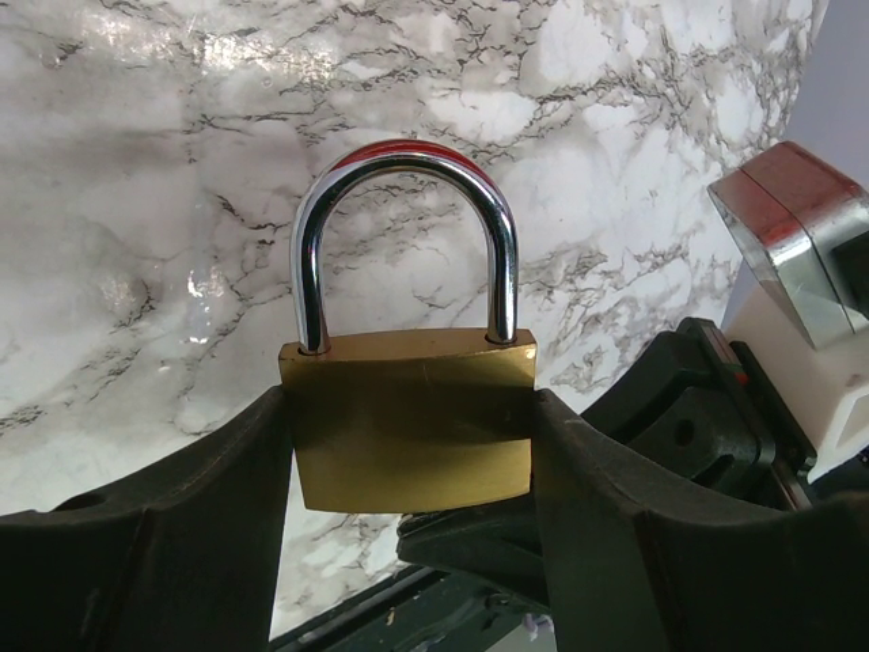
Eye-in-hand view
depth from camera for the brass padlock at column 414, row 417
In centimetres, please. Format: JSON
Answer: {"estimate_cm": 13.9}
I need the width of the brass padlock at column 414, row 417. In centimetres, please. Format: JSON
Answer: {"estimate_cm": 5.5}
